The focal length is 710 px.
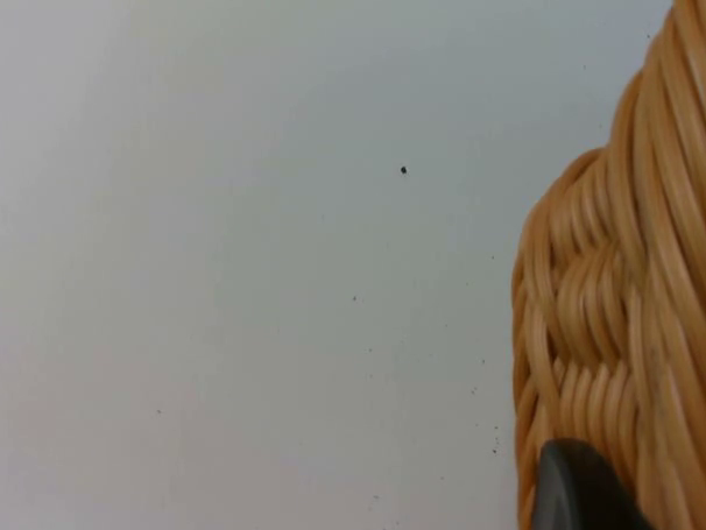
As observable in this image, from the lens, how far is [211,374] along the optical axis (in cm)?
21.9

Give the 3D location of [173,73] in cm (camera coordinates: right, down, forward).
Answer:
(-5.9, -6.2, 23.6)

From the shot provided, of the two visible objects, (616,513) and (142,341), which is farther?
(142,341)

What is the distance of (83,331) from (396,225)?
0.112 metres

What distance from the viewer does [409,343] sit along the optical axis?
0.248 m

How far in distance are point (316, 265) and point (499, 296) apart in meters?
0.071

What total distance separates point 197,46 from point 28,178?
7.2cm

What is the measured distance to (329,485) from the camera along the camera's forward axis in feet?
0.741

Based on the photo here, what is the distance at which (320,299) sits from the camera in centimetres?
24.0

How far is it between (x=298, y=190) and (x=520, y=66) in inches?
4.74

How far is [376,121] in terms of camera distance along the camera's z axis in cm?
26.6

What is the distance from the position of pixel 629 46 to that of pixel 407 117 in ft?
0.435

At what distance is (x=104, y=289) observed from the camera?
21.2 centimetres

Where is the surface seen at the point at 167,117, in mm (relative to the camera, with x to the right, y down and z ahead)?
(-60, -47, 232)

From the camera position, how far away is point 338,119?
0.850 ft

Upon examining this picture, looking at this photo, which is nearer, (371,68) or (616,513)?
(616,513)

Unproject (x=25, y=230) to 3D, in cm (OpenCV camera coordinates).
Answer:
(-9.3, -1.0, 20.6)

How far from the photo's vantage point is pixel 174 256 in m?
0.222

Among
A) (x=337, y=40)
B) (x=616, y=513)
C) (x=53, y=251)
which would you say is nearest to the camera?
(x=616, y=513)

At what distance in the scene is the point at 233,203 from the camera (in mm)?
235

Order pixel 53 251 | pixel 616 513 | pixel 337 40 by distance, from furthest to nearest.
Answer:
pixel 337 40, pixel 53 251, pixel 616 513

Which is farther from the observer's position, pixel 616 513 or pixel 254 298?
pixel 254 298

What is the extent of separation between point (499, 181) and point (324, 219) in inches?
3.05
